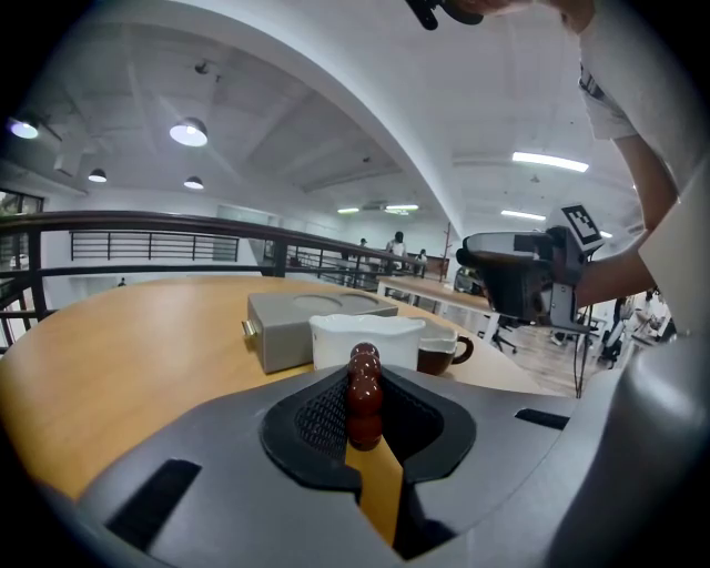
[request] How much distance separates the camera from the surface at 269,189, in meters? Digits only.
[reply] 4.911
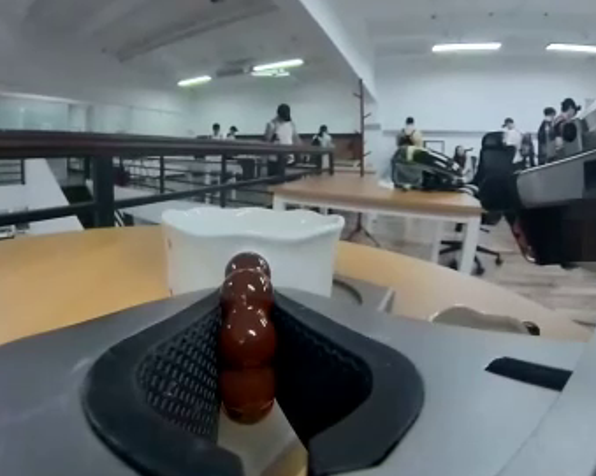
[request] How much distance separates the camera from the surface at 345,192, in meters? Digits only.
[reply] 1.304
